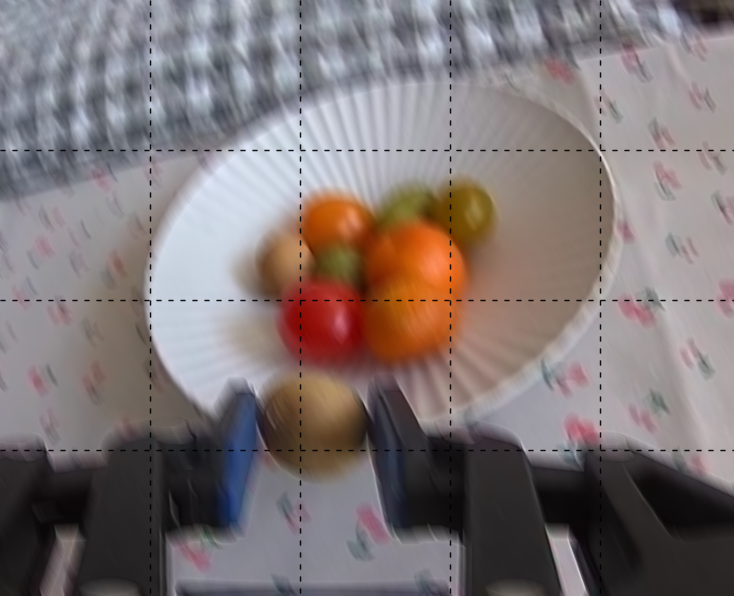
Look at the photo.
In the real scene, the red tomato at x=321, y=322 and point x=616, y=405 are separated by 12.4 cm, point to point.
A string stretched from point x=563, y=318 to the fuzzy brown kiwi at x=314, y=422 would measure 14.5 cm.
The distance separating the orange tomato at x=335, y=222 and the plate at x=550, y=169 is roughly 10.4 cm.
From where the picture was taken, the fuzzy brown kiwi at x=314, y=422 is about 13.5 cm away.
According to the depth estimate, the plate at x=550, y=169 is 31.2 cm from the camera.
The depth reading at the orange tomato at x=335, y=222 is 32.8 cm.
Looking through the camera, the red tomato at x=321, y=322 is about 27.8 cm away.
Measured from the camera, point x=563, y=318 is 25.3 cm away.
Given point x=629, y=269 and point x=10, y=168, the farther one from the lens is point x=10, y=168.
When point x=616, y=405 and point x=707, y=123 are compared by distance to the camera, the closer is point x=616, y=405.
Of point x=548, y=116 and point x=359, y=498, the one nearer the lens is point x=359, y=498.
